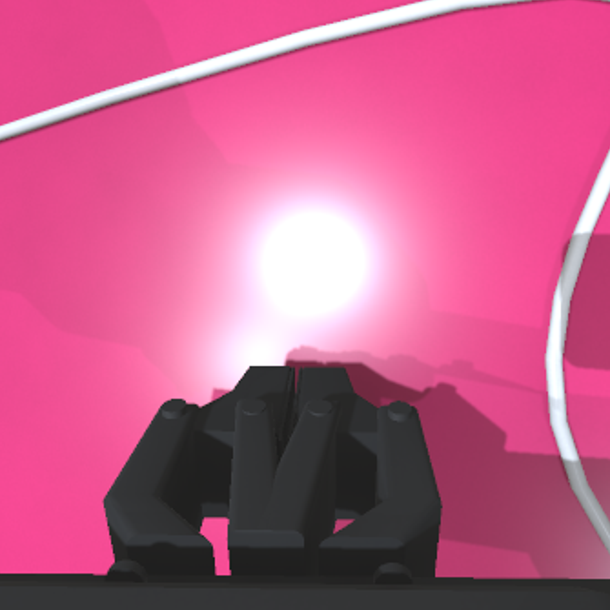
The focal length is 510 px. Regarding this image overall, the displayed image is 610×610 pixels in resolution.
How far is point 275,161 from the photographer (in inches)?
5.05

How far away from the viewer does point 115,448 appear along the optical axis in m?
0.147

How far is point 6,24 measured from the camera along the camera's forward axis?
150 millimetres

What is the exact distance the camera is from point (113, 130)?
0.142 meters

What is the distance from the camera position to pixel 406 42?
4.61 inches

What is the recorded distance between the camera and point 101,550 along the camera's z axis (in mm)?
150

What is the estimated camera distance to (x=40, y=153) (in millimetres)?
149

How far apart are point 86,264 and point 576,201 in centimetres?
12.8

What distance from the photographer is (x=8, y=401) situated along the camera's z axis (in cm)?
15.7

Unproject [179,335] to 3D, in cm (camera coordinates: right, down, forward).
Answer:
(-3.3, 0.8, 13.9)

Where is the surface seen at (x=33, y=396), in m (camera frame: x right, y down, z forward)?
(-0.077, 0.026, 0.154)

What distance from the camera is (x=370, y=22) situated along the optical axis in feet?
0.381

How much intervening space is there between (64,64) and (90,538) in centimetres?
13.3

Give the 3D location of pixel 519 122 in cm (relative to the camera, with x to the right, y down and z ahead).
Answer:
(4.9, -4.2, 11.1)
